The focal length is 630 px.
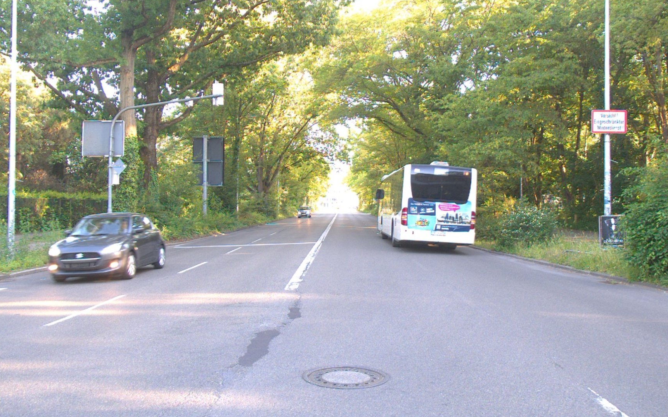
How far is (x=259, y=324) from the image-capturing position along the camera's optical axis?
818 centimetres

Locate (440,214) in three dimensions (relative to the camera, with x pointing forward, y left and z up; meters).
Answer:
(20.36, -3.48, -0.17)

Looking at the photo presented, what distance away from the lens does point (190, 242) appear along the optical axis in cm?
2921

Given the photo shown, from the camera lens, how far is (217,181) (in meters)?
40.6

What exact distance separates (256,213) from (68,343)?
51928 millimetres

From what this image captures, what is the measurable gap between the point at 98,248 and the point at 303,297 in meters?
6.04

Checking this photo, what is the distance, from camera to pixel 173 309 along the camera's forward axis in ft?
31.2

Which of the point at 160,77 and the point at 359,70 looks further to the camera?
the point at 359,70

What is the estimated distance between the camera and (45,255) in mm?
19736

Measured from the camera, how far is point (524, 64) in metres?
29.5

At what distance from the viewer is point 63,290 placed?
12.6 metres

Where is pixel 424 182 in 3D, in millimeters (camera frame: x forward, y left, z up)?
(20478, -2963, 819)

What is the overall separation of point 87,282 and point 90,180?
3836cm

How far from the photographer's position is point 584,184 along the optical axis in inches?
1520

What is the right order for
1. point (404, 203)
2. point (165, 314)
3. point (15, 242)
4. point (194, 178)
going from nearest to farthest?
point (165, 314) < point (15, 242) < point (404, 203) < point (194, 178)

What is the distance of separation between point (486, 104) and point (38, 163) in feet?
110

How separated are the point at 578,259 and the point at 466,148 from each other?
33.5 feet

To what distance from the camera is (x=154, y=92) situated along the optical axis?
30537mm

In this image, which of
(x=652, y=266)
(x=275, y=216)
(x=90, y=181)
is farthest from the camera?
(x=275, y=216)

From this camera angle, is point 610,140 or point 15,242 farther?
point 610,140

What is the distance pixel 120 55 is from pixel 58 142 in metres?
22.6

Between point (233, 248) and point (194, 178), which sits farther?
point (194, 178)

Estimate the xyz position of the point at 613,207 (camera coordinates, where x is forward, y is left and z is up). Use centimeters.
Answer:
(3293, -1486, 5)
